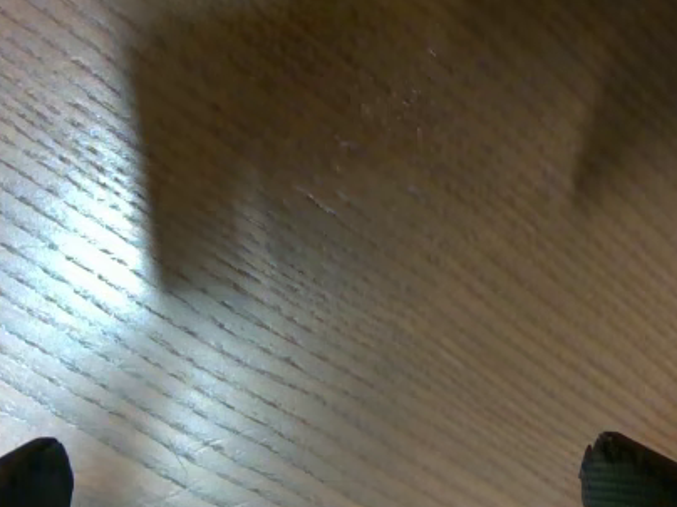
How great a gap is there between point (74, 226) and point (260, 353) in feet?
0.176

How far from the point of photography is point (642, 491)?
0.078 metres

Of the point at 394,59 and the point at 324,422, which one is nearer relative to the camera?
the point at 394,59

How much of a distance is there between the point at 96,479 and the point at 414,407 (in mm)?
92

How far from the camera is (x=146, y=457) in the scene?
148mm

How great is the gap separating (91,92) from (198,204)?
0.103ft

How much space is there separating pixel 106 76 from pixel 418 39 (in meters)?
0.064

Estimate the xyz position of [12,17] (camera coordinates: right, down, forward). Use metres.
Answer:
(-0.063, -0.046, 0.104)

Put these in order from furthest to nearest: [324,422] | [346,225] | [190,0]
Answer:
[324,422]
[346,225]
[190,0]

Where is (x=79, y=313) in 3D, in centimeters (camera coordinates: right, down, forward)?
(-6.3, 1.5, 13.0)

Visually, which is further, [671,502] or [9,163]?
[9,163]

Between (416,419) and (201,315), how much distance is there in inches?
2.61

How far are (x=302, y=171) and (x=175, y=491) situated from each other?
101mm

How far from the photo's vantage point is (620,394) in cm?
15.5

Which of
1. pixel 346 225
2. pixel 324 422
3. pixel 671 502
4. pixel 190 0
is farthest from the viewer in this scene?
pixel 324 422

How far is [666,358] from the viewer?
0.151 metres

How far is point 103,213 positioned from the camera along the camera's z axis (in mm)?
121

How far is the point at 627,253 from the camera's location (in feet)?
0.450

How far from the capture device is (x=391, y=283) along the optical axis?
5.28 inches

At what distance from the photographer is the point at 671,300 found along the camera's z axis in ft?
0.471

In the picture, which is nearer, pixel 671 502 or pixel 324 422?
pixel 671 502

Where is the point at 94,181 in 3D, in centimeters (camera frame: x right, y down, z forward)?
(-5.3, -1.6, 11.8)

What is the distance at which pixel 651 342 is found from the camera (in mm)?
148
